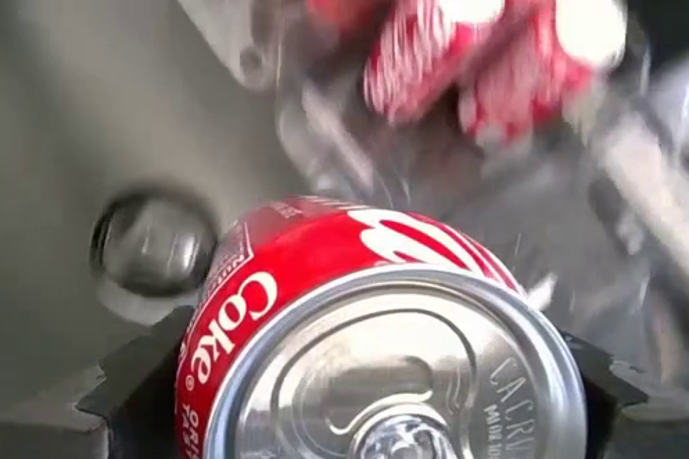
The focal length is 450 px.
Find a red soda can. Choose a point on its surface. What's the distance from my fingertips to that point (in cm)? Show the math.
Where the fingertips would meet: pixel (333, 329), depth ≈ 10.9 cm
Red soda can: pixel (437, 29), depth ≈ 30.6 cm
Ahead = object depth − fingertip depth = 30.6 − 10.9 = 19.7 cm
Right of the fingertips ≈ 9.0 cm
Down from the fingertips ≈ -17.1 cm
Distance = √(ahead² + right² + down²) = √(19.7² + 9.0² + (-17.1)²) = 27.6 cm
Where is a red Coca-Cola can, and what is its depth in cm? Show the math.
Pixel: (377, 376)
Opposite edges: (182, 348), (566, 348)
Apparent size = 566 − 182 = 384 px
Actual size ≈ 6.1 cm
Depth = focal length × actual size ÷ apparent size = 450 × 6.1 ÷ 384 = 7.1 cm
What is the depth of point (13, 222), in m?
0.332
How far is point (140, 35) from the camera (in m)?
0.389
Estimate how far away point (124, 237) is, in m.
0.189
